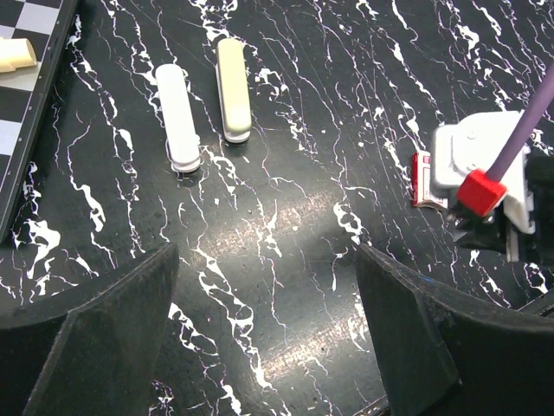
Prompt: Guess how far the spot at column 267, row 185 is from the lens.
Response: 38.4cm.

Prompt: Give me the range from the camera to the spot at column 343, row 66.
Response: 44.1cm.

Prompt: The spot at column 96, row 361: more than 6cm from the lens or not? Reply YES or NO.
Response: YES.

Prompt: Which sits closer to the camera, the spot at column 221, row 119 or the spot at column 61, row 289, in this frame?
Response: The spot at column 61, row 289.

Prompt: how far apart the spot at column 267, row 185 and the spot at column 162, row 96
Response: 14.3cm.

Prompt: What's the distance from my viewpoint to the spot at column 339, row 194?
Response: 39.5cm.

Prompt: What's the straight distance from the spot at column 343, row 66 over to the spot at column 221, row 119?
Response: 17.9cm.

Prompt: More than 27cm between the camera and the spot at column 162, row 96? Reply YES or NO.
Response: YES.

